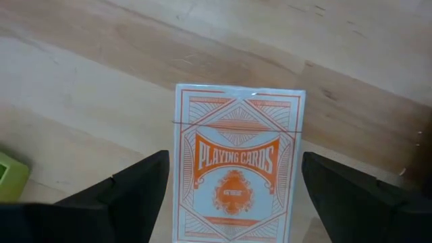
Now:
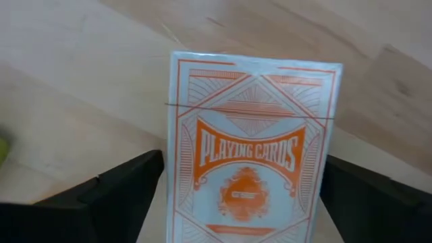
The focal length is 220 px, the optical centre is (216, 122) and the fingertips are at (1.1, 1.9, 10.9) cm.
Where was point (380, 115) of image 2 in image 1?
[314, 117]
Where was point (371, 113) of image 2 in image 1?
[306, 115]
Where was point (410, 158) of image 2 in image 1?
[346, 150]
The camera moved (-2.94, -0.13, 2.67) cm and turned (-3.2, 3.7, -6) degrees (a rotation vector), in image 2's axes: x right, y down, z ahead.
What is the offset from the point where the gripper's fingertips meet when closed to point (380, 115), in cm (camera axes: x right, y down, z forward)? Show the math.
Same point in image 1: (314, 117)
Lens distortion: small
With the camera's turn undone = (314, 117) rotated by (3.2, -3.7, 6) degrees = (298, 114)
Shift in x = 298 - 380 = -82 px
Pixels from centre = 298 - 216 = 82 px
Depth = (focal length * move right - pixels from centre * move ahead) / shift = (220 * (-2.94) - 82 * 2.67) / (-82) = (-646.8 - 218.94) / (-82) = -865.74 / (-82) = 10.6 cm
Right of the camera = (x - centre x) * depth / focal length = (380 - 216) * 10.6 / 220 = 7.9 cm
Down from the camera = (y - centre y) * depth / focal length = (115 - 122) * 10.6 / 220 = -0.3 cm
Offset = (right, down, depth) - fingertips = (7.9, -0.3, 10.6) - (1.1, 1.9, 10.9) = (6.8, -2.2, -0.3) cm
Between the fingers? no
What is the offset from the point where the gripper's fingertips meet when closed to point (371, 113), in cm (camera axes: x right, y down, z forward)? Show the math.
Same point in image 1: (306, 115)
Lens distortion: small
With the camera's turn undone = (306, 115) rotated by (3.2, -3.7, 6) degrees = (291, 112)
Shift in x = 291 - 371 = -80 px
Pixels from centre = 291 - 216 = 75 px
Depth = (focal length * move right - pixels from centre * move ahead) / shift = (220 * (-2.94) - 75 * 2.67) / (-80) = (-646.8 - 200.25) / (-80) = -847.05 / (-80) = 10.6 cm
Right of the camera = (x - centre x) * depth / focal length = (371 - 216) * 10.6 / 220 = 7.5 cm
Down from the camera = (y - centre y) * depth / focal length = (113 - 122) * 10.6 / 220 = -0.4 cm
Offset = (right, down, depth) - fingertips = (7.5, -0.4, 10.6) - (1.1, 1.9, 10.9) = (6.4, -2.3, -0.3) cm
Between the fingers? no
